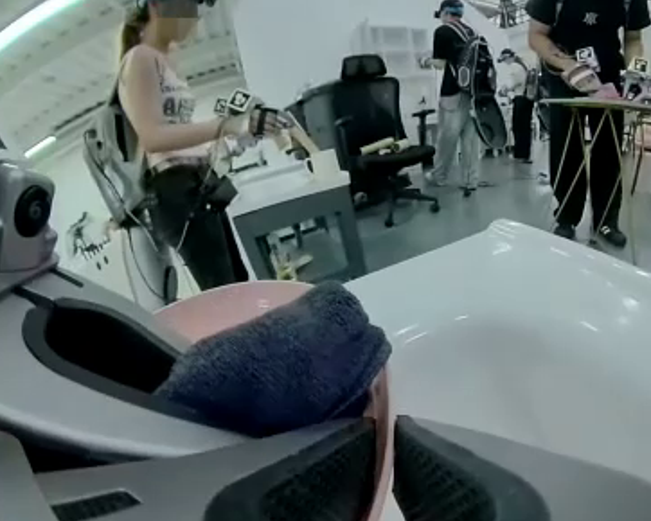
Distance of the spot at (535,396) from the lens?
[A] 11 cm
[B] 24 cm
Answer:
A
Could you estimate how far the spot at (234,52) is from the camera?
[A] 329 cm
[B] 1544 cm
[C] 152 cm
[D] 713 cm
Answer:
A
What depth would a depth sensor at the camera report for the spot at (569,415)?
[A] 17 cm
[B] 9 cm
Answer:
B
